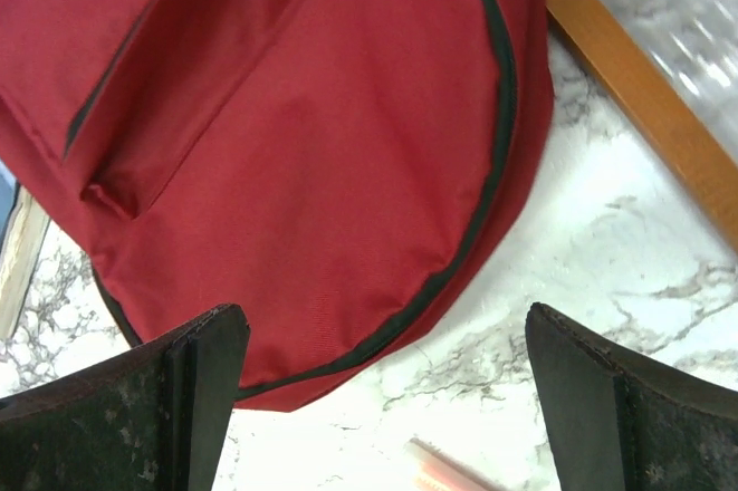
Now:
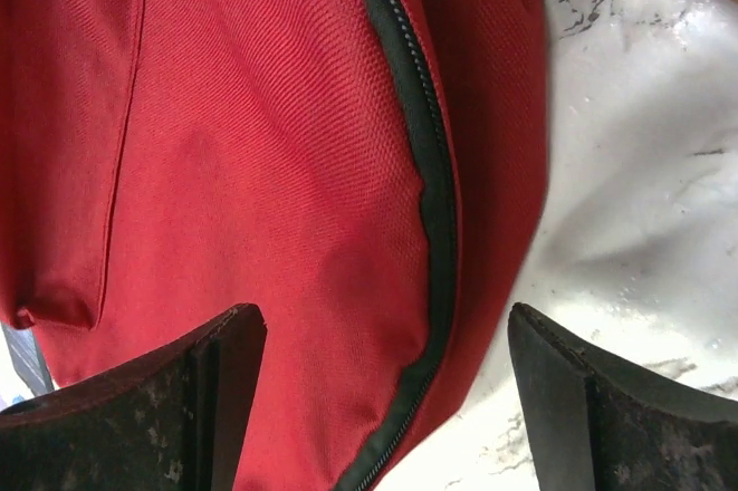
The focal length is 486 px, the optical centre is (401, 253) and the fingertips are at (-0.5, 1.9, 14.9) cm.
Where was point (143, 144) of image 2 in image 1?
[252, 96]
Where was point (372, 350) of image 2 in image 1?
[408, 262]
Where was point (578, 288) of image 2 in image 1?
[526, 268]
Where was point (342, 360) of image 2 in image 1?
[375, 264]
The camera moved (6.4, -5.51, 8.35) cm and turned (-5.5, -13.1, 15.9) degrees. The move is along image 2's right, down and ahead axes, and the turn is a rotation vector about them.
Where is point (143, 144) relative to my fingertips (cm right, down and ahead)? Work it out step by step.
Match in image 1: (252, 96)
Lens distortion: small
Without the rotation = (252, 96) rotated by (5.5, 13.1, -15.9) degrees = (321, 84)
Shift in x = 321 − 143 = 178 px
Pixels from centre = 321 − 401 = -80 px
Depth = (focal length × move right − pixels from centre × move ahead) / shift = (486 × 6.4 − (-80) × 8.35) / 178 = (3110.4 − (-668)) / 178 = 3778.4 / 178 = 21.2 cm
Right of the camera ≈ -11.4 cm
Down from the camera ≈ -4.8 cm
From the fingertips = (right, down, depth) − fingertips = (-11.4, -4.8, 21.2) − (-0.5, 1.9, 14.9) = (-10.9, -6.7, 6.3) cm
Is that point where the fingertips would close? no
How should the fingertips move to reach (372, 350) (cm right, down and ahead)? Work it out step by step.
Match in image 1: (408, 262)
Lens distortion: small
Without the rotation = (408, 262) rotated by (5.5, 13.1, -15.9) degrees = (516, 197)
Shift in y = 197 − 350 = -153 px
Pixels from centre = 197 − 253 = -56 px
Depth = (focal length × move down − pixels from centre × move ahead) / shift = (486 × (-5.51) − (-56) × 8.35) / (-153) = (-2677.86 − (-467.6)) / (-153) = -2210.26 / (-153) = 14.4 cm
Right of the camera = (x − centre x) × depth / focal length = (372 − 401) × 14.4 / 486 = -0.9 cm
Down from the camera = (y − centre y) × depth / focal length = (350 − 253) × 14.4 / 486 = 2.9 cm
From the fingertips = (right, down, depth) − fingertips = (-0.9, 2.9, 14.4) − (-0.5, 1.9, 14.9) = (-0.4, 1.0, -0.5) cm
Is that point where the fingertips would close? yes
